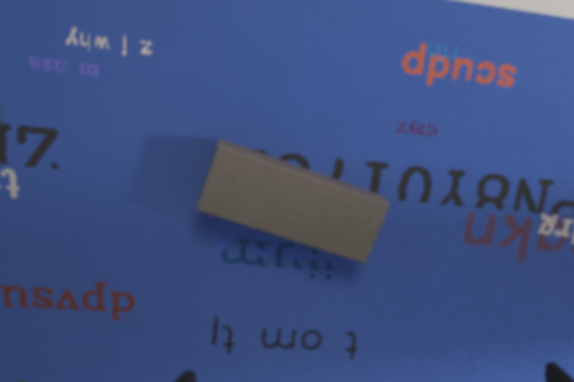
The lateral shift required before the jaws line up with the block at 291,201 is 1.6 inches left.
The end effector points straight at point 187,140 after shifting 3.7 inches left and 0.4 inches up.
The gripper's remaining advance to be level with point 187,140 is 8.6 inches.
